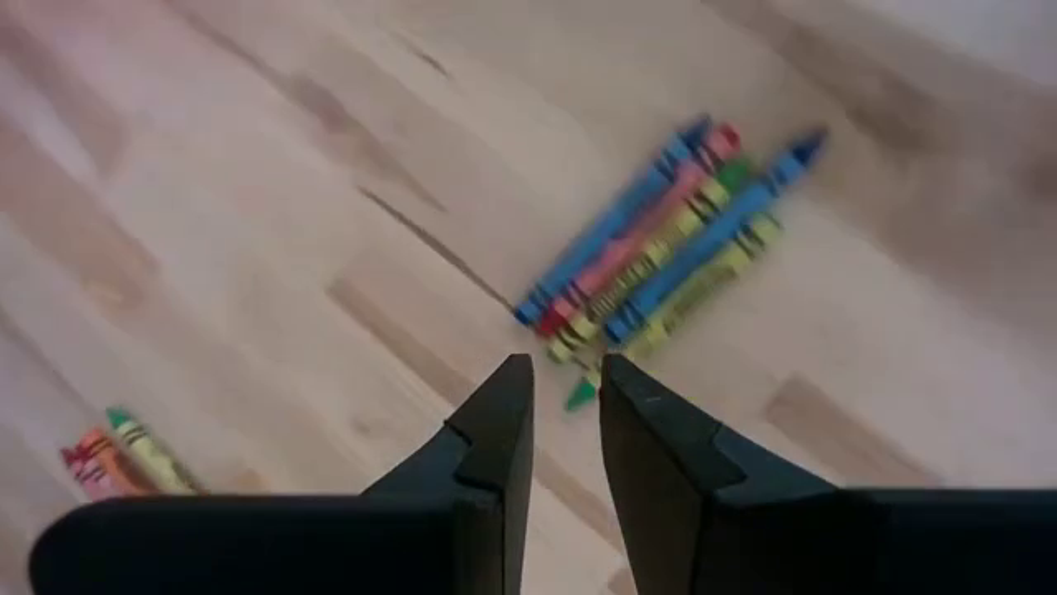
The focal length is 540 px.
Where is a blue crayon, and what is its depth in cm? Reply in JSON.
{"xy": [790, 166], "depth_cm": 16.2}
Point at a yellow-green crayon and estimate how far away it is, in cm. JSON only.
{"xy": [714, 275], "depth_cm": 17.0}
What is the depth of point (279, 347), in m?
0.23
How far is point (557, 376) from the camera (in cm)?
19.3
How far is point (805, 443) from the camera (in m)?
0.17
